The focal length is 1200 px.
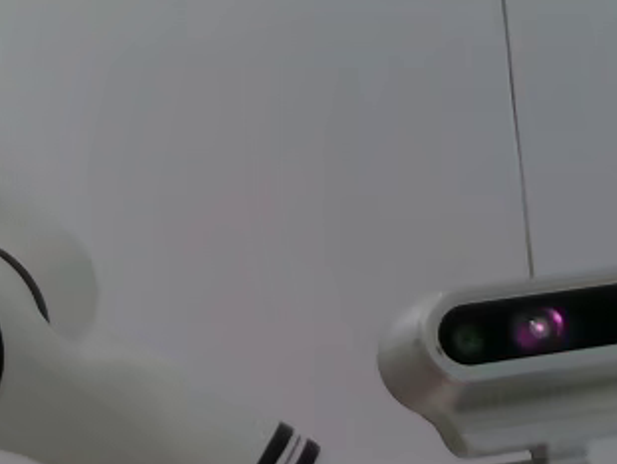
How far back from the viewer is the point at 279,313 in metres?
0.721

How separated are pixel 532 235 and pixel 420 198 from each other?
2.73 inches

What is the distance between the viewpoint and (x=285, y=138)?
723 mm

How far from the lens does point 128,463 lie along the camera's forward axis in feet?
1.252

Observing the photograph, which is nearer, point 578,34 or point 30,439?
point 30,439

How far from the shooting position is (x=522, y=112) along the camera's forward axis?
2.341 feet

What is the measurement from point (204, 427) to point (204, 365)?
1.105 ft

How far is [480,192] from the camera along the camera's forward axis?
28.07 inches

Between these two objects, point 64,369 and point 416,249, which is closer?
point 64,369

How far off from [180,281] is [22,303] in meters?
0.345

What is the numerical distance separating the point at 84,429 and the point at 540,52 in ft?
1.404

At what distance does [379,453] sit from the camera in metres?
0.714

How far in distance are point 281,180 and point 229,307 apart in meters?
0.083

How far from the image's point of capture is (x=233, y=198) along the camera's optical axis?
2.377 ft

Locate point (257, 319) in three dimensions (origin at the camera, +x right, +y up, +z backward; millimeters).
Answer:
(-31, -53, -722)

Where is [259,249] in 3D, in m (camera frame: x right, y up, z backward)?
(-0.029, -0.011, -0.722)

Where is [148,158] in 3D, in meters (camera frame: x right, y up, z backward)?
(-0.096, 0.044, -0.729)

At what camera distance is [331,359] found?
718 millimetres

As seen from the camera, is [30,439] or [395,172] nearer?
[30,439]

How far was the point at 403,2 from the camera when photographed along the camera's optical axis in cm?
72.1

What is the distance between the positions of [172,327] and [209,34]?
0.177 metres
